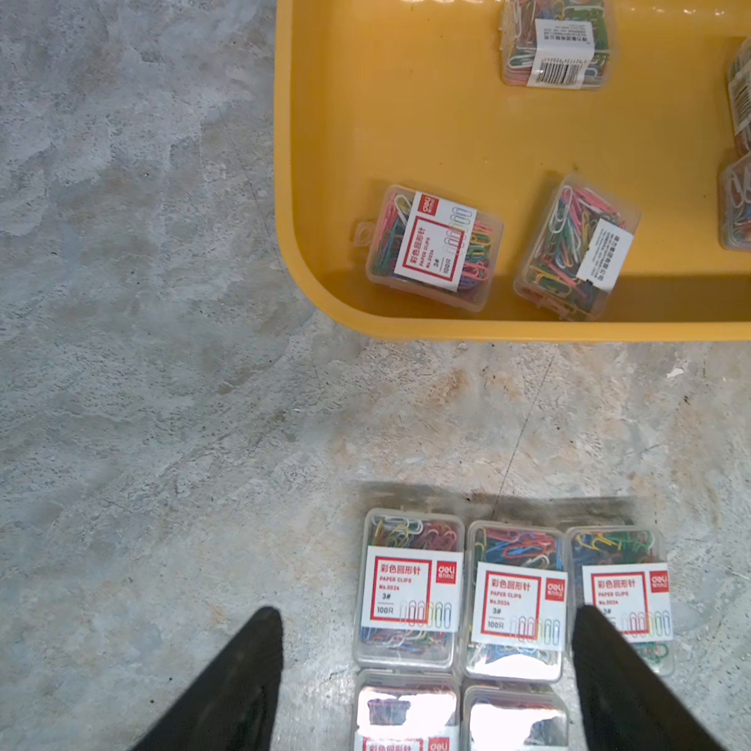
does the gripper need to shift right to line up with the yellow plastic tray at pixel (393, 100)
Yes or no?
no
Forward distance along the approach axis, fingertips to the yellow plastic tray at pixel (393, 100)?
about 25.5 cm
